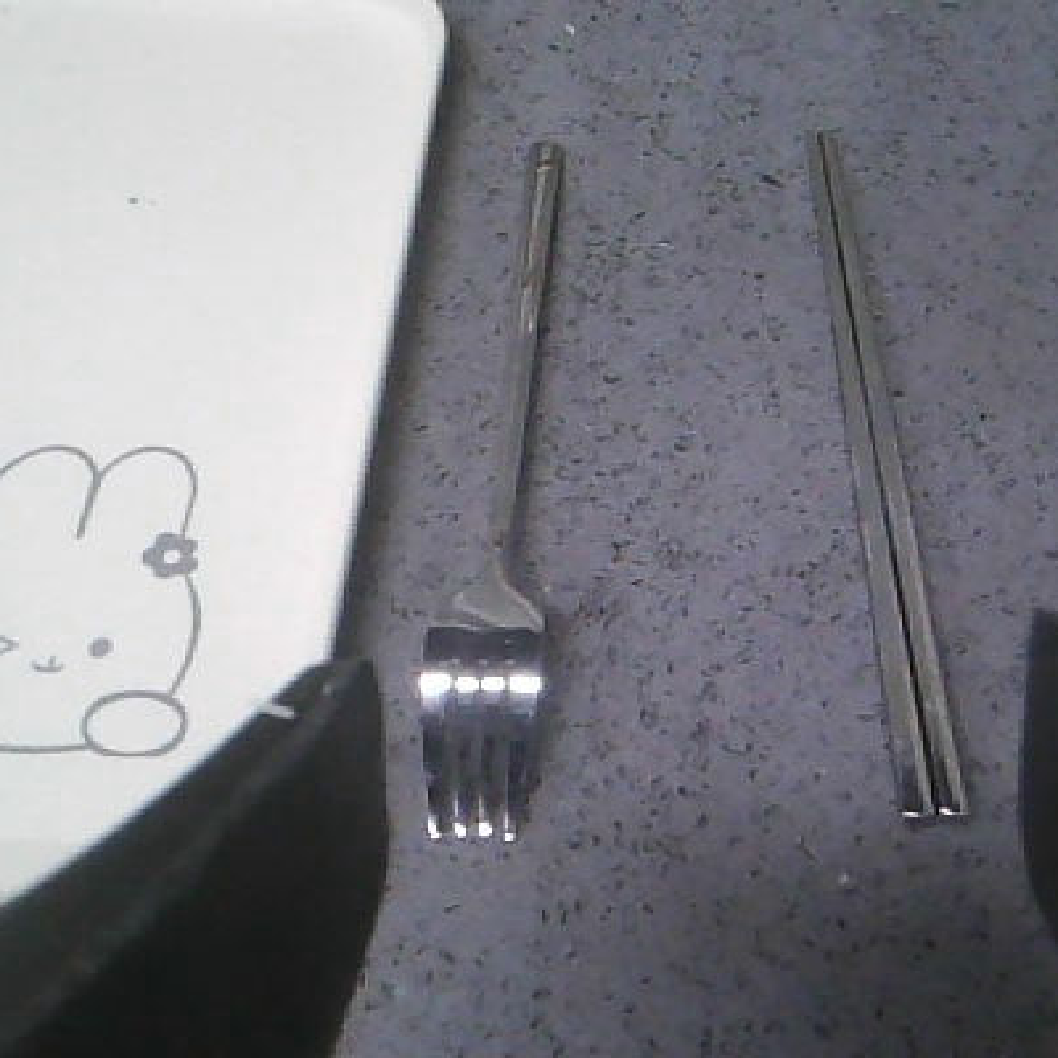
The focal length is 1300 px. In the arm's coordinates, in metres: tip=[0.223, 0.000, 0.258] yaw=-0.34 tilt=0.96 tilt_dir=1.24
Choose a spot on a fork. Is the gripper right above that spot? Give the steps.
Fork: pixel (501, 503)
Where the gripper would land: (733, 1030)
Error right in the picture ≈ -0.050 m
Error up in the picture ≈ 0.108 m
Picture right, in the arm's axes = (cos(yaw), sin(yaw)) = (cos(-0.34), sin(-0.34)) = (0.943, -0.333)
Picture up, in the arm's axes = (-sin(yaw), cos(yaw)) = (0.333, 0.943)
Move = error right × picture right + error up × picture up = -0.050 × (0.943, -0.333) + 0.108 × (0.333, 0.943) = (-0.011, 0.118) m
Goal = tip + move = (0.223, 0.000) + (-0.011, 0.118) = (0.212, 0.118) m
Length of the move = √((-0.011)² + 0.118²) = 0.119 m
Lined up (within 0.02 m)? 0.119 ≥ 0.02, so no
